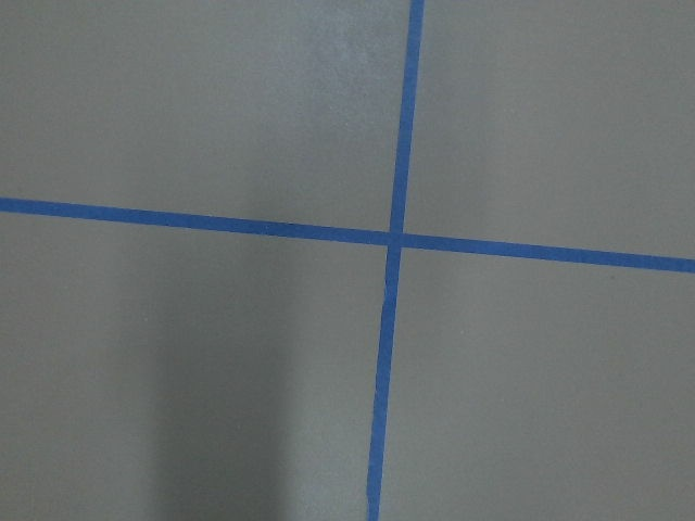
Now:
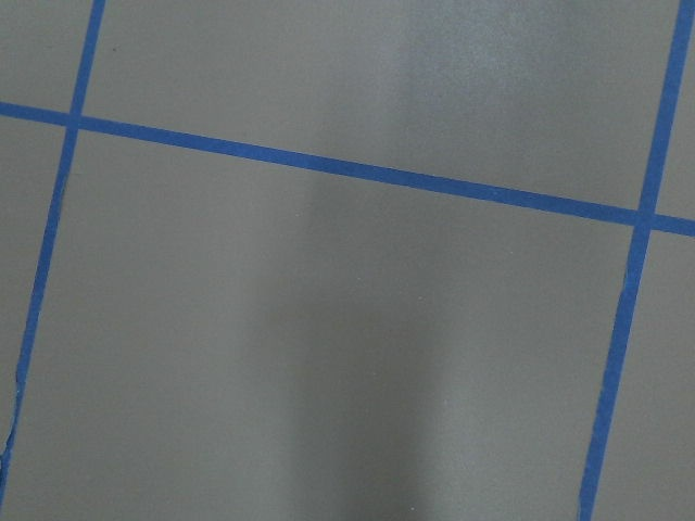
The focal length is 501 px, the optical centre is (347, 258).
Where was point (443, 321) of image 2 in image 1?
[230, 350]
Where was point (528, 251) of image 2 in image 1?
[300, 276]
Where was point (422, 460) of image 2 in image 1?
[223, 486]
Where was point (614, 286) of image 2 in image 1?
[376, 299]
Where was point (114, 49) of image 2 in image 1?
out of view
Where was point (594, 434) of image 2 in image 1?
[374, 434]
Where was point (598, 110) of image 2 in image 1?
[348, 146]
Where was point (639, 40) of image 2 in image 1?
[375, 85]
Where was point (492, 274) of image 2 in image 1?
[270, 300]
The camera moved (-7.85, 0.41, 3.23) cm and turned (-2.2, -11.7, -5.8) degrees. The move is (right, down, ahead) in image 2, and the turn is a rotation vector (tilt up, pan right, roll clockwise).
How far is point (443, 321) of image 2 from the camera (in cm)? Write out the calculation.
Match in image 1: (230, 350)
Lens distortion: small
Corrected for the turn = (230, 350) rotated by (2.2, 11.7, 5.8) degrees = (327, 321)
Disparity in x = 327 - 443 = -116 px
Pixels from centre = 327 - 347 = -20 px
Depth = (focal length * move right - pixels from centre * move ahead) / disparity = (501 * (-7.85) - (-20) * 3.23) / (-116) = (-3932.85 - (-64.6)) / (-116) = -3868.25 / (-116) = 33.3 cm
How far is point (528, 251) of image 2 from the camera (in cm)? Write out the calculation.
Match in image 1: (300, 276)
Lens distortion: small
Corrected for the turn = (300, 276) rotated by (2.2, 11.7, 5.8) degrees = (402, 257)
Disparity in x = 402 - 528 = -126 px
Pixels from centre = 402 - 347 = 55 px
Depth = (focal length * move right - pixels from centre * move ahead) / disparity = (501 * (-7.85) - 55 * 3.23) / (-126) = (-3932.85 - 177.65) / (-126) = -4110.5 / (-126) = 32.6 cm
